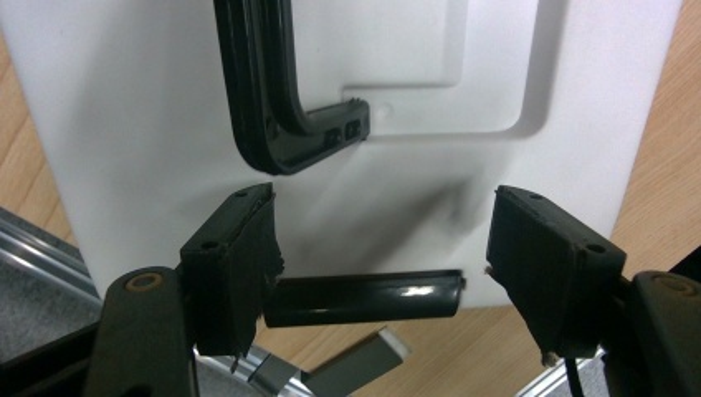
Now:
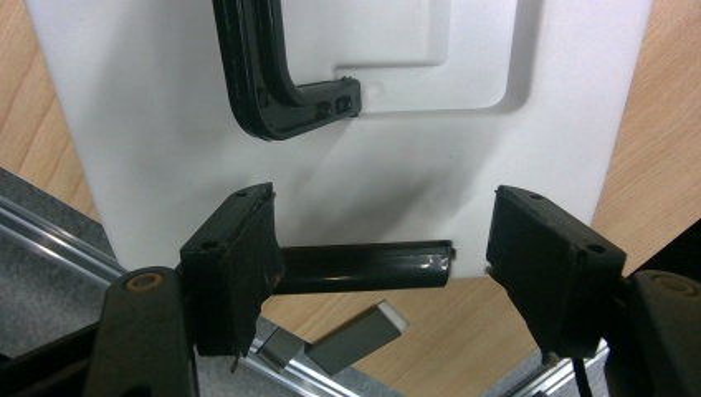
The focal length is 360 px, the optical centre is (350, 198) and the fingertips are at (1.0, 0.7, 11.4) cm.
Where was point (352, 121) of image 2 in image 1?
[360, 145]
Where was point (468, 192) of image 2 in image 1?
[479, 215]
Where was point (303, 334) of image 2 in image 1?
[299, 363]
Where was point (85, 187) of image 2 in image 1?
[62, 210]
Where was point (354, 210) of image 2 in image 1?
[357, 238]
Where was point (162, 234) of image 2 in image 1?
[144, 249]
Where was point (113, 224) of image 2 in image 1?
[89, 243]
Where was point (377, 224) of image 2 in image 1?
[380, 252]
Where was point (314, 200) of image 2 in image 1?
[316, 228]
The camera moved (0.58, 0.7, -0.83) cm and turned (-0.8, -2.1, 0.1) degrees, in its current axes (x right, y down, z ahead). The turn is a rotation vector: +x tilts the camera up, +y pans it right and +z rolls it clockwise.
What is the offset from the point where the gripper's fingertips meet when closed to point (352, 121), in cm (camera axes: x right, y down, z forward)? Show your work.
Match in image 1: (360, 145)
Lens distortion: small
Without the rotation = (360, 145) rotated by (0.8, 2.1, -0.1) degrees = (373, 140)
Shift in x = 373 - 352 = 21 px
Pixels from centre = 373 - 350 = 23 px
Depth = (focal length * move right - pixels from centre * move ahead) / shift = (360 * 0.58 - 23 * (-0.83)) / 21 = (208.8 - (-19.09)) / 21 = 227.89 / 21 = 10.9 cm
Right of the camera = (x - centre x) * depth / focal length = (352 - 350) * 10.9 / 360 = 0.1 cm
Down from the camera = (y - centre y) * depth / focal length = (121 - 198) * 10.9 / 360 = -2.3 cm
From the fingertips = (right, down, depth) - fingertips = (0.1, -2.3, 10.9) - (1.0, 0.7, 11.4) = (-0.9, -3.0, -0.5) cm
If I closed now, would that point be between the fingertips? no
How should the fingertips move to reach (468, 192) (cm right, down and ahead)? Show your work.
Match in image 1: (479, 215)
Lens distortion: small
Without the rotation = (479, 215) rotated by (0.8, 2.1, -0.1) degrees = (494, 210)
Shift in x = 494 - 468 = 26 px
Pixels from centre = 494 - 350 = 144 px
Depth = (focal length * move right - pixels from centre * move ahead) / shift = (360 * 0.58 - 144 * (-0.83)) / 26 = (208.8 - (-119.52)) / 26 = 328.32 / 26 = 12.6 cm
Right of the camera = (x - centre x) * depth / focal length = (468 - 350) * 12.6 / 360 = 4.1 cm
Down from the camera = (y - centre y) * depth / focal length = (192 - 198) * 12.6 / 360 = -0.2 cm
From the fingertips = (right, down, depth) - fingertips = (4.1, -0.2, 12.6) - (1.0, 0.7, 11.4) = (3.1, -0.9, 1.2) cm
If I closed now, would that point be between the fingertips? no
